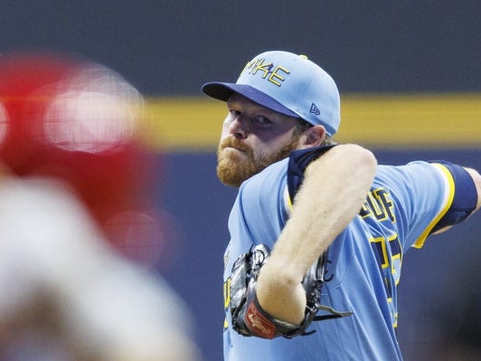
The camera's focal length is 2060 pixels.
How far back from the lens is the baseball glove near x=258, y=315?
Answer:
Approx. 357.6 centimetres.
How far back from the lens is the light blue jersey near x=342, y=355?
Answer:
Approx. 372.0 centimetres.
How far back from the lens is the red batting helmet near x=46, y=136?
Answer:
Approx. 212.9 centimetres.
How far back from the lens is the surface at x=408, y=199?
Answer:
Approx. 395.1 centimetres.
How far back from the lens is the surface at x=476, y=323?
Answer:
Approx. 228.7 centimetres.
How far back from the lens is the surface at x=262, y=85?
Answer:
Approx. 390.6 centimetres.
